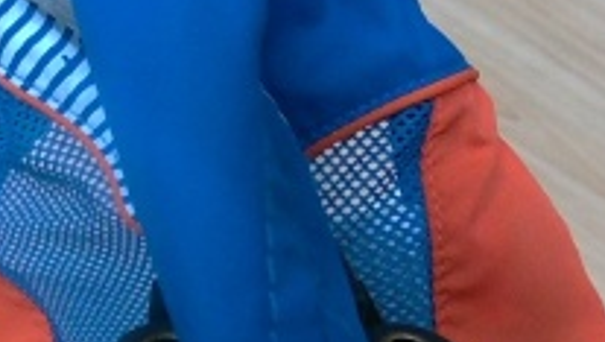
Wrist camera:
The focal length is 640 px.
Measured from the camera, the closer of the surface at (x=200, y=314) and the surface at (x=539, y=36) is the surface at (x=200, y=314).
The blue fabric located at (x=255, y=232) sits 2.7 inches from the camera.
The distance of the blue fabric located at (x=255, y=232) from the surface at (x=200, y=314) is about 0.4 inches.
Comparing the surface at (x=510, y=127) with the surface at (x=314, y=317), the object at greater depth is the surface at (x=510, y=127).
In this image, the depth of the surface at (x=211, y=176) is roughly 2.8 inches.
